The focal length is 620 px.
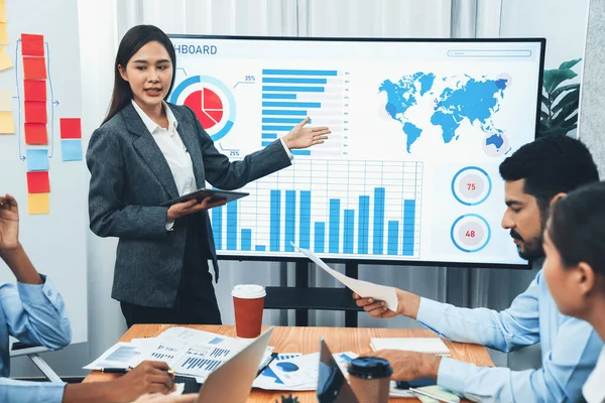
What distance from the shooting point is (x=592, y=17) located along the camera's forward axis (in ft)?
6.24

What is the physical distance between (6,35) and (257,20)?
3.65ft

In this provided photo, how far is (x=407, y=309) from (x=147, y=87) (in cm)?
111

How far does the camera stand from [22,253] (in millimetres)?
1386

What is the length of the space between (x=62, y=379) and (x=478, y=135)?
2237 mm

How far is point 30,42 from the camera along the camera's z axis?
8.17 ft

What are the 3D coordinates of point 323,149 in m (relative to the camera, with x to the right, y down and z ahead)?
(0.09, -0.22, 2.68)

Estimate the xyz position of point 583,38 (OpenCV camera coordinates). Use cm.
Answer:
(123, -71, 272)

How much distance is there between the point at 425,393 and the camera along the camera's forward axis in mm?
1167

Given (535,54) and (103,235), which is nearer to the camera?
(103,235)

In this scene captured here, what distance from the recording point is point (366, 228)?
8.91ft

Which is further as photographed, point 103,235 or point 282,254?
point 282,254

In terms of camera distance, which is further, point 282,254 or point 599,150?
point 282,254

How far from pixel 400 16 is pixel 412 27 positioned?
8 cm

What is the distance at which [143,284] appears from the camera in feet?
6.51

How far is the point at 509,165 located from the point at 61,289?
1.98 meters

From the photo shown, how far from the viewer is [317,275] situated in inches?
122

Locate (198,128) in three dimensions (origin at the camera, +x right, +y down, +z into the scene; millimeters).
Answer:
(-383, -268, 2271)

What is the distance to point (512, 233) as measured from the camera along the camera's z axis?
153cm

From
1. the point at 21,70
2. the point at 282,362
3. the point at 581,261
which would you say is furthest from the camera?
the point at 21,70

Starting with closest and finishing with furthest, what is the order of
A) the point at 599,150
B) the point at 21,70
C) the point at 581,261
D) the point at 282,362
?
the point at 581,261 → the point at 282,362 → the point at 599,150 → the point at 21,70

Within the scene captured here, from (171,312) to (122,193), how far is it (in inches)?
16.8

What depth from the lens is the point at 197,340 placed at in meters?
1.43
